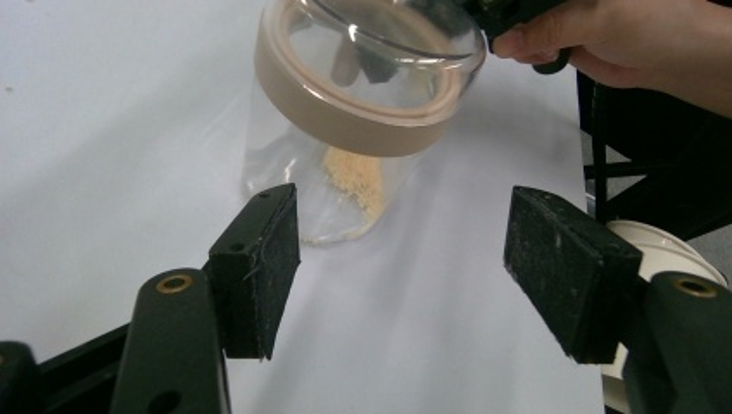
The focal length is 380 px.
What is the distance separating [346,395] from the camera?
16.1cm

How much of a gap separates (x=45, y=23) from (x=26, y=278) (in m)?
0.151

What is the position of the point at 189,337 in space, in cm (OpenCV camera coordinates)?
(-2.6, 1.9, 5.5)

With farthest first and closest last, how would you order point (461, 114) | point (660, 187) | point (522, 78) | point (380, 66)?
1. point (660, 187)
2. point (522, 78)
3. point (461, 114)
4. point (380, 66)

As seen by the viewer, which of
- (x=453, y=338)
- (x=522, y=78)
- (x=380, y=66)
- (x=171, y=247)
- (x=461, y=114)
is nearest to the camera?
(x=380, y=66)

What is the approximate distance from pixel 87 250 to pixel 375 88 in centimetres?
13.6

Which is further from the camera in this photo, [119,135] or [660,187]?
[660,187]

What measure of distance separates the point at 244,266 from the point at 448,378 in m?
0.145

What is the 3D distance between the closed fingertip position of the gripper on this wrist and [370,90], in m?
0.056

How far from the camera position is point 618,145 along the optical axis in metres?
1.299

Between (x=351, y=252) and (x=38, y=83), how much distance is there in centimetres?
17.8

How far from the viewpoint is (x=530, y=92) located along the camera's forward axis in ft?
1.115

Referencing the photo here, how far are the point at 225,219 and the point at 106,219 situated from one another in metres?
0.050

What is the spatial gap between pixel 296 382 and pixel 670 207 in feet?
1.452

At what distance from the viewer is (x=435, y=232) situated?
223mm

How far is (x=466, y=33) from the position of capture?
17.0 cm

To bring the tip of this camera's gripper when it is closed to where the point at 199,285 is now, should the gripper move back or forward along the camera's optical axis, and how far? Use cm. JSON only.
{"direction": "back", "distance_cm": 4.5}

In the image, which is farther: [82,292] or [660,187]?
[660,187]

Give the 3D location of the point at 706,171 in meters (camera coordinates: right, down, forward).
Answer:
(0.330, -0.035, 0.360)

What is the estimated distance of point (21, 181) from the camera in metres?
0.160

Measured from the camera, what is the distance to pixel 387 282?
0.643 ft

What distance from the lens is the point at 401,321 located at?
0.187m

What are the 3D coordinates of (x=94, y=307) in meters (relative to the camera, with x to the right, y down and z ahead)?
(-0.107, 0.040, 0.146)

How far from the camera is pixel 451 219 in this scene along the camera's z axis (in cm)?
23.2

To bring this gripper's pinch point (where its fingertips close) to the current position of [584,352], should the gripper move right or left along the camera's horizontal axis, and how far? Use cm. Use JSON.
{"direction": "right", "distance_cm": 3.4}

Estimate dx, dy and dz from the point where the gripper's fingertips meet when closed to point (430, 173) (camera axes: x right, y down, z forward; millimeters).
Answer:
(33, -24, 135)

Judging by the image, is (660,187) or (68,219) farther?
(660,187)
